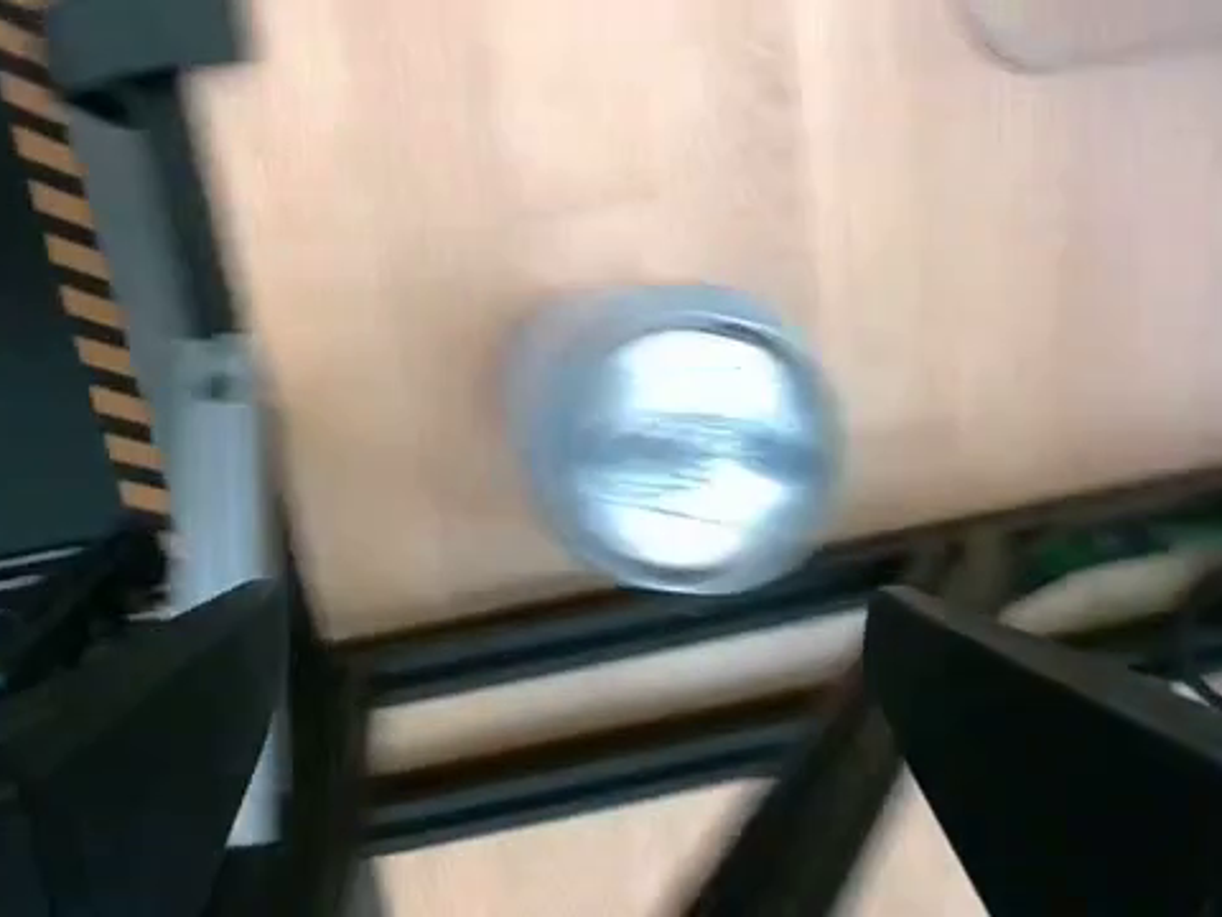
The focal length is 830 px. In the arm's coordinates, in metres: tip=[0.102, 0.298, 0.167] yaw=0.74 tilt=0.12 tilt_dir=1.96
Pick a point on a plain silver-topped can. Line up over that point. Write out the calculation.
Plain silver-topped can: at (675, 431)
Where the gripper would land: (542, 487)
Gap right in the image ≈ 0.025 m
Gap up in the image ≈ 0.012 m
Image right, in the arm's axes = (cos(yaw), sin(yaw)) = (cos(0.74), sin(0.74)) = (0.738, 0.674)
Image up, in the arm's axes = (-sin(yaw), cos(yaw)) = (-0.674, 0.738)
Move = gap right × image right + gap up × image up = 0.025 × (0.738, 0.674) + 0.012 × (-0.674, 0.738) = (0.010, 0.026) m
Target = tip + move = (0.102, 0.298) + (0.010, 0.026) = (0.112, 0.324) m
Distance to move = √(0.010² + 0.026²) = 0.028 m
Already lined up (within 0.02 m)? 0.028 ≥ 0.02, so no
